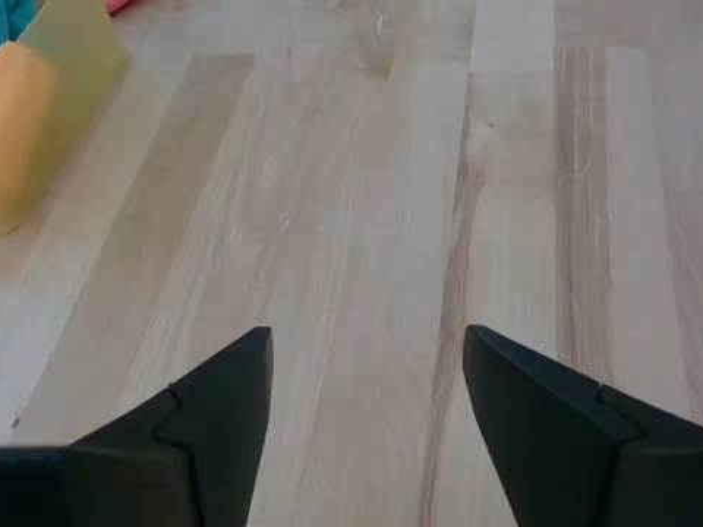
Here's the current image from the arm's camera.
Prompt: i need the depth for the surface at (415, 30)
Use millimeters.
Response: Its depth is about 309 mm.

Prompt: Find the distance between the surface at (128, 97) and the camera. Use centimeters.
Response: 31.7 cm.

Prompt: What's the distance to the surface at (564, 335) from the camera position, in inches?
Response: Looks like 7.9 in.

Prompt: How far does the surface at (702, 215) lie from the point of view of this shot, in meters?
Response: Around 0.220 m.

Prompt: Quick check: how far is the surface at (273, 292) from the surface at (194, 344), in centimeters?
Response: Straight line: 4.5 cm.

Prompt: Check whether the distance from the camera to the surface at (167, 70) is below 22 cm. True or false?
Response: false

